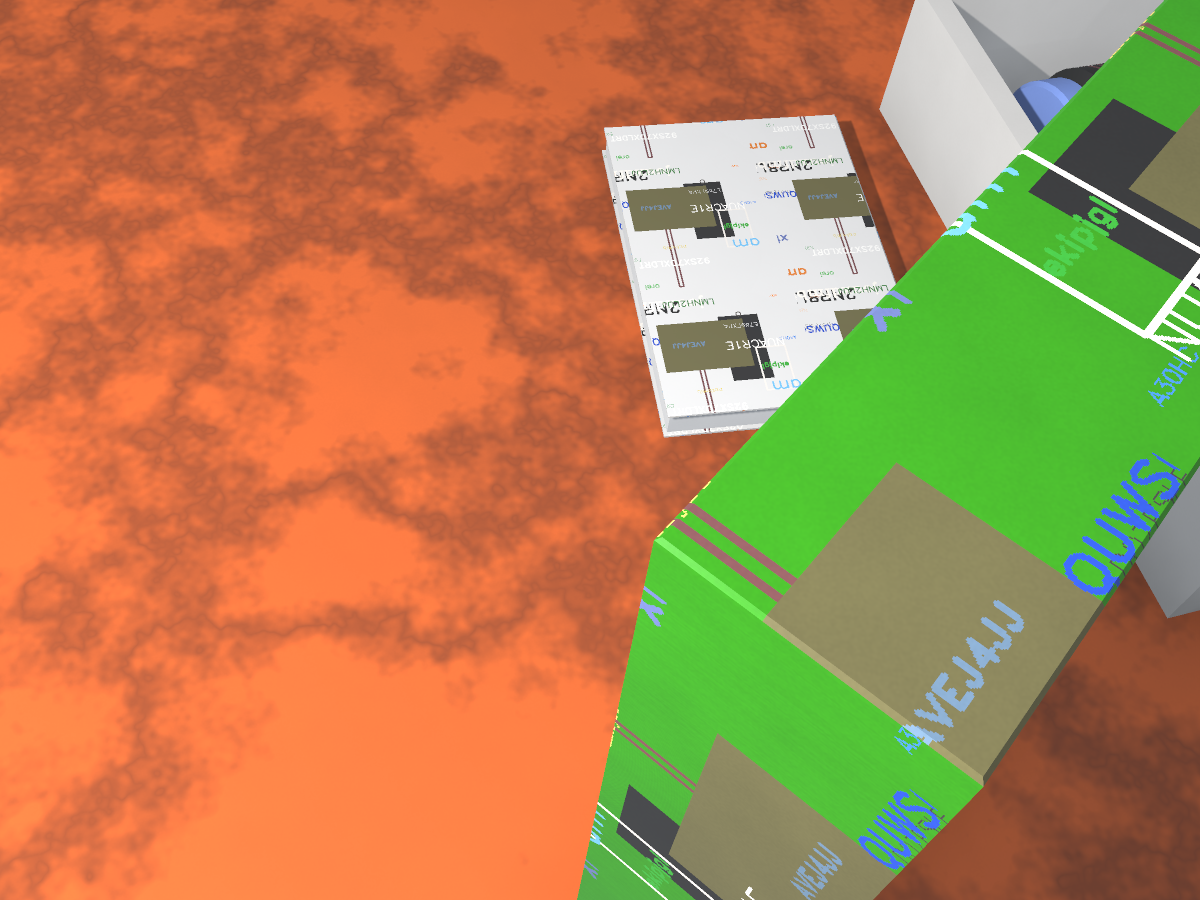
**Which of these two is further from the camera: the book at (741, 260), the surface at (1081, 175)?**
the book at (741, 260)

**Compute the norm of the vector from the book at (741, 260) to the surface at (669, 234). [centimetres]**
3.5 cm

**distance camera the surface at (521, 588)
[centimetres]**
50.2 cm

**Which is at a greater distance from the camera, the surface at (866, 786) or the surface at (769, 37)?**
the surface at (769, 37)

